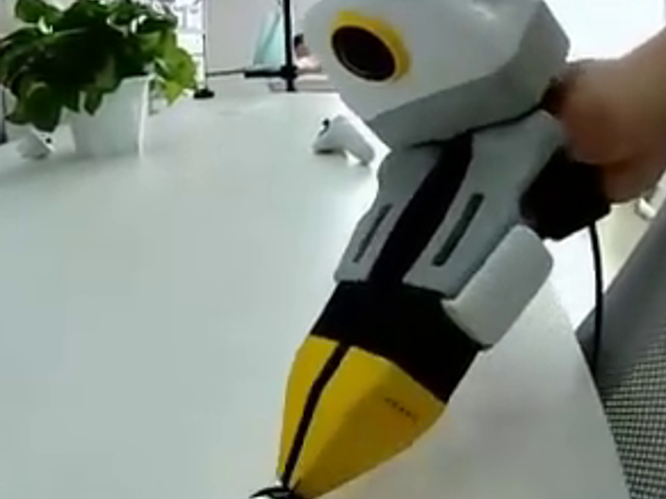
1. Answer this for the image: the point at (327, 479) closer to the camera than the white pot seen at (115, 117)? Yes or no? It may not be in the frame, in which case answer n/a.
yes
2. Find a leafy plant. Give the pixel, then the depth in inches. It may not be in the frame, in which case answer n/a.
(87, 46), 24.7 in
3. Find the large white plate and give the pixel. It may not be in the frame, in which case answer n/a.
n/a
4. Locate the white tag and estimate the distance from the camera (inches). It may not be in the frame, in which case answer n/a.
n/a
